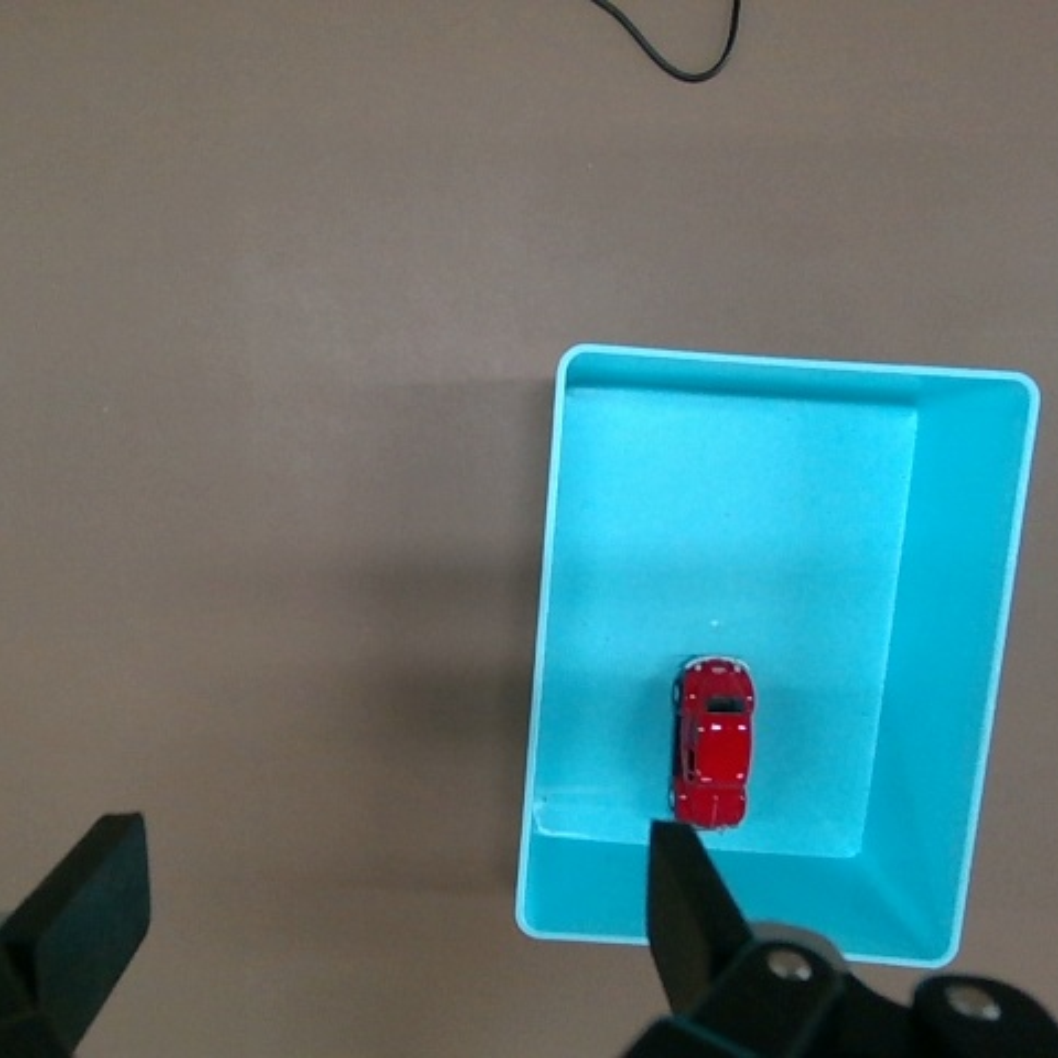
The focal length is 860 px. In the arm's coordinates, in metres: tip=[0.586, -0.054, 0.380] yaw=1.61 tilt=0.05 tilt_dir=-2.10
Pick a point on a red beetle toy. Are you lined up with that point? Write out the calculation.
Red beetle toy: at (710, 743)
Where the gripper would land: (466, 575)
Error right in the picture ≈ 0.143 m
Error up in the picture ≈ -0.092 m
Picture right, in the arm's axes = (cos(yaw), sin(yaw)) = (cos(1.61), sin(1.61)) = (-0.039, 0.999)
Picture up, in the arm's axes = (-sin(yaw), cos(yaw)) = (-0.999, -0.039)
Move = error right × picture right + error up × picture up = 0.143 × (-0.039, 0.999) + (-0.092) × (-0.999, -0.039) = (0.086, 0.146) m
New position = tip + move = (0.586, -0.054) + (0.086, 0.146) = (0.672, 0.092) m
Distance to move = √(0.086² + 0.146²) = 0.169 m
Lined up (within 0.02 m)? 0.169 ≥ 0.02, so no
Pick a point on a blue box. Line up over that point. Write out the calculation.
Blue box: at (988, 662)
Where the gripper would land: (466, 575)
Error right in the picture ≈ 0.272 m
Error up in the picture ≈ -0.033 m
Picture right, in the arm's axes = (cos(yaw), sin(yaw)) = (cos(1.61), sin(1.61)) = (-0.039, 0.999)
Picture up, in the arm's axes = (-sin(yaw), cos(yaw)) = (-0.999, -0.039)
Move = error right × picture right + error up × picture up = 0.272 × (-0.039, 0.999) + (-0.033) × (-0.999, -0.039) = (0.022, 0.273) m
New position = tip + move = (0.586, -0.054) + (0.022, 0.273) = (0.608, 0.219) m
Distance to move = √(0.022² + 0.273²) = 0.274 m
Lined up to begin with (within 0.02 m)? 0.274 ≥ 0.02, so no
